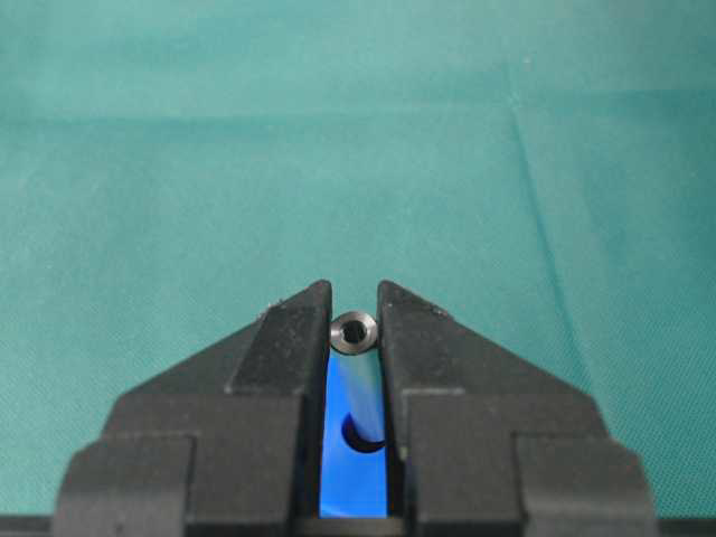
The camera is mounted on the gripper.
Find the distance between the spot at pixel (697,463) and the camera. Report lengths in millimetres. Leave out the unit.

242

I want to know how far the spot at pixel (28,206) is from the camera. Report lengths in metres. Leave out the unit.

0.289

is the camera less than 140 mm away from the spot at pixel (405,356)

Yes

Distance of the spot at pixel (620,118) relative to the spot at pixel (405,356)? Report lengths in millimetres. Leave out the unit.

251

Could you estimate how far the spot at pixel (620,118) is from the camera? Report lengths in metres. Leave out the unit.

0.320

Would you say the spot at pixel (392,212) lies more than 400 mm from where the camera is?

No

